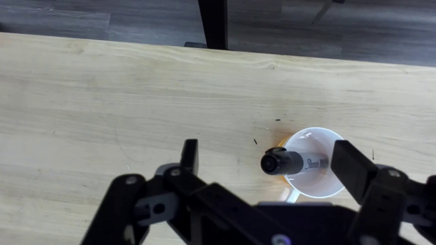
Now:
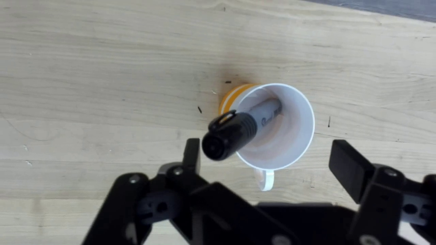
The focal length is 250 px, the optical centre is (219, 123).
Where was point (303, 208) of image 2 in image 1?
on the gripper
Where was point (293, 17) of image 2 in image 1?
[328, 71]
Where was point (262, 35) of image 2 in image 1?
[303, 85]
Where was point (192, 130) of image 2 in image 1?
[249, 158]
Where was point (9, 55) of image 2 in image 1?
[129, 103]
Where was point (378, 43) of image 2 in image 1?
[408, 87]
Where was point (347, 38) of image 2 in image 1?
[378, 84]
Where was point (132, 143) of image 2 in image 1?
[202, 167]
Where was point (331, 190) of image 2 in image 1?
hidden
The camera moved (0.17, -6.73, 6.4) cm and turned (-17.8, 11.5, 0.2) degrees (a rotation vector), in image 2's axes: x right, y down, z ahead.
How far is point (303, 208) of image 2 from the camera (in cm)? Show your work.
Match in image 1: it moves with the camera, so can't triangulate
Depth ≈ 9.5 cm
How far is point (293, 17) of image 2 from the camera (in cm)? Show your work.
Match in image 1: (328, 71)
Lens distortion: small
Without the rotation = (328, 71) rotated by (17.8, -11.5, -0.2) degrees = (281, -12)
Disparity in y = -12 - 17 = -29 px
Pixels from centre = -12 - 123 = -135 px
Depth = (focal length × move down - pixels from centre × move ahead) / disparity = (250 × (-6.73) - (-135) × 6.4) / (-29) = (-1682.5 - (-864)) / (-29) = -818.5 / (-29) = 28.2 cm
